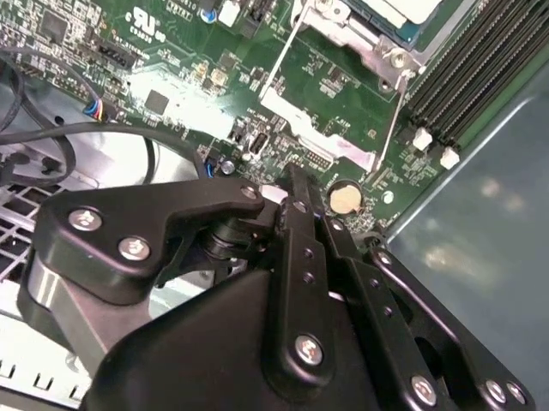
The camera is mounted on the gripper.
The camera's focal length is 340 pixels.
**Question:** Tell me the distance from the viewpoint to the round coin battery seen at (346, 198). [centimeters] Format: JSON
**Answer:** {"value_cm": 21.1}

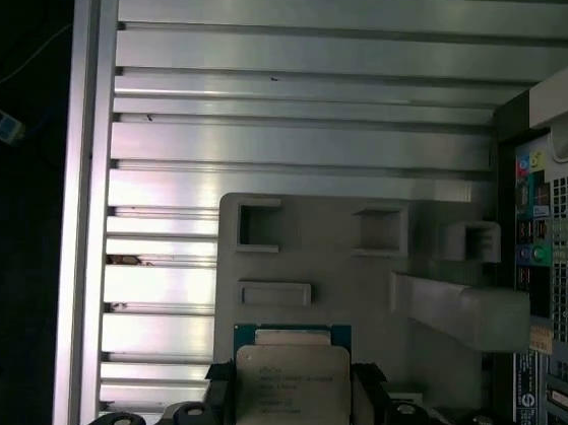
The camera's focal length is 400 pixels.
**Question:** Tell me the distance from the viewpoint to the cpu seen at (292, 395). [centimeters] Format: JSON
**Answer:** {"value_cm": 14.2}

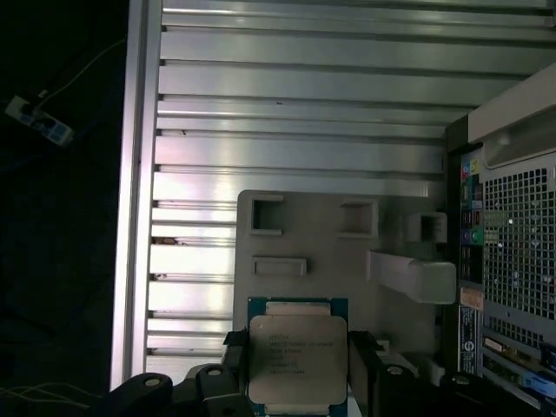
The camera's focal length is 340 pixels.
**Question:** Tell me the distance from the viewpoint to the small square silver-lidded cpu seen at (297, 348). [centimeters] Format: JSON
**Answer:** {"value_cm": 14.4}

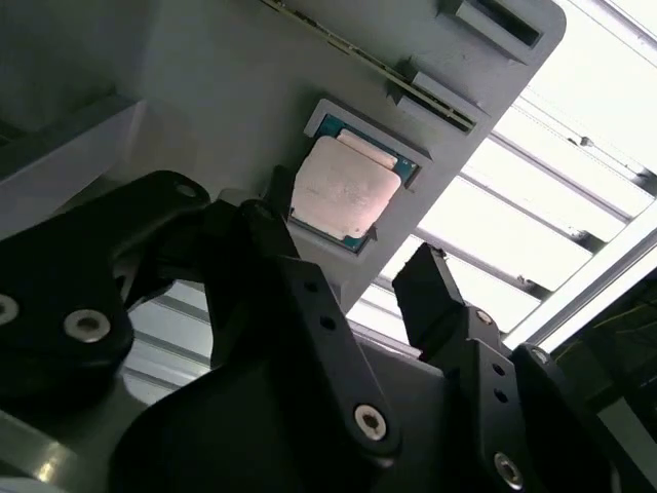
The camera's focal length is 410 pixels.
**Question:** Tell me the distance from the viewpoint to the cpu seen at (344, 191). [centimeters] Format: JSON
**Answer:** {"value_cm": 18.6}

